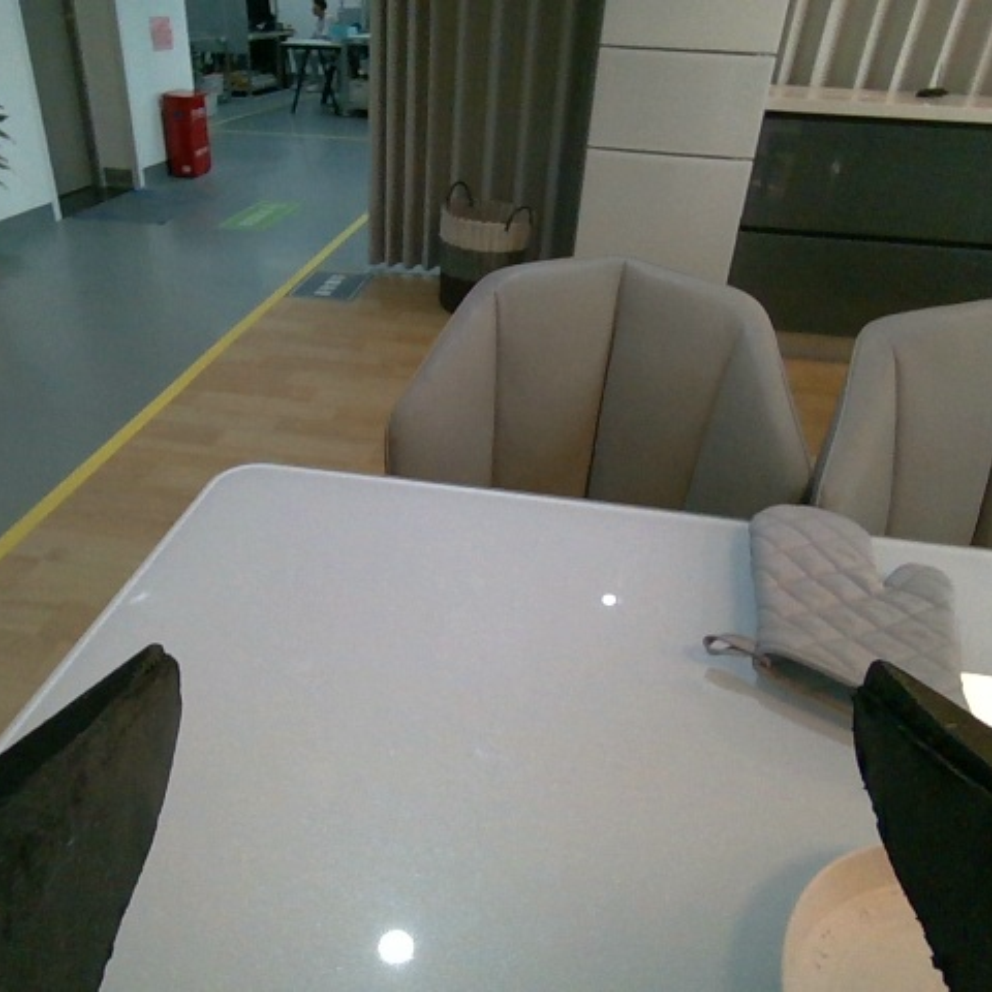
Prompt: I'd like the distance from the camera to the plate located at x=854, y=928.
Response: ~42.6 centimetres

Prompt: How far left/right must the TCP travel to sit in line with the plate located at x=854, y=928?
Response: Right by 21.0 centimetres

